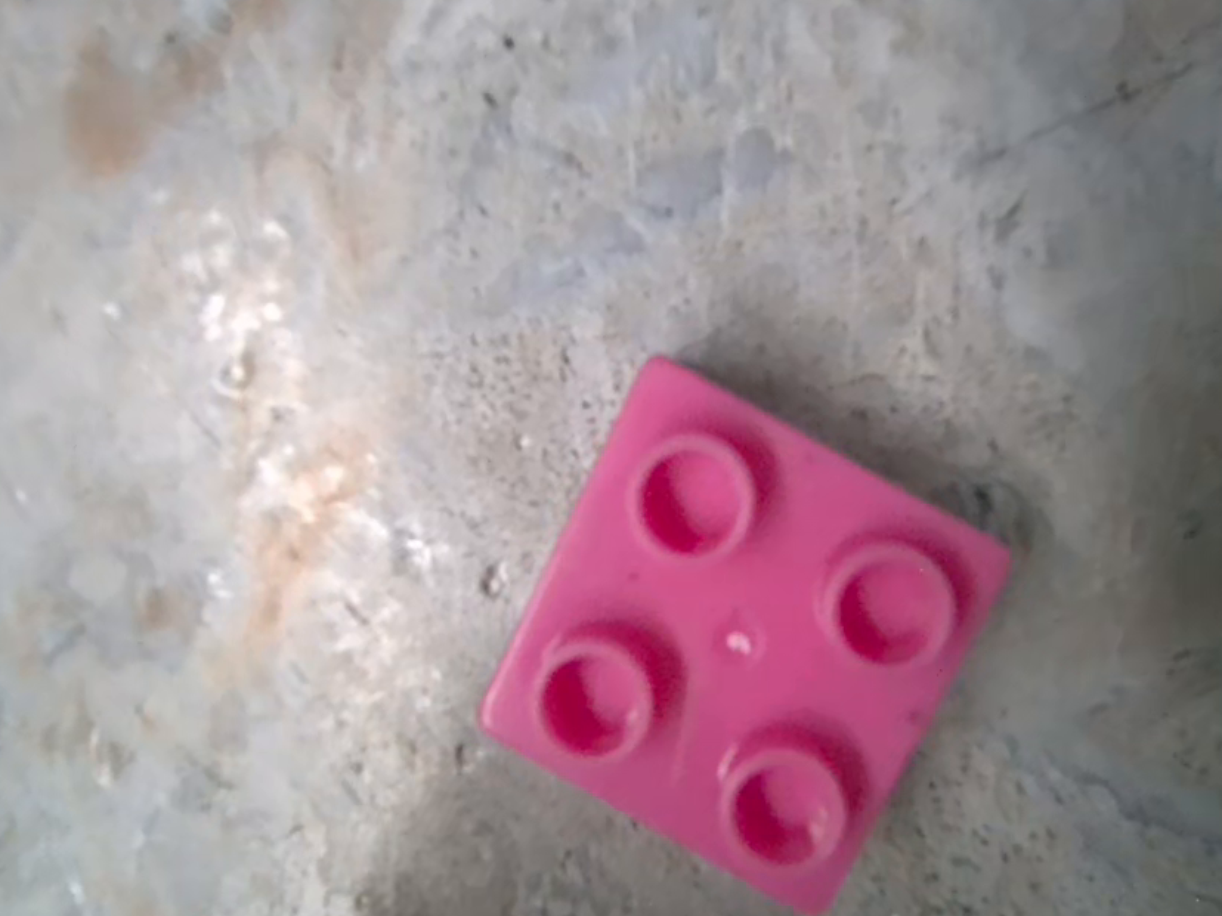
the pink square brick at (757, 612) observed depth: 0.083 metres
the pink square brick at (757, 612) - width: 0.034 metres
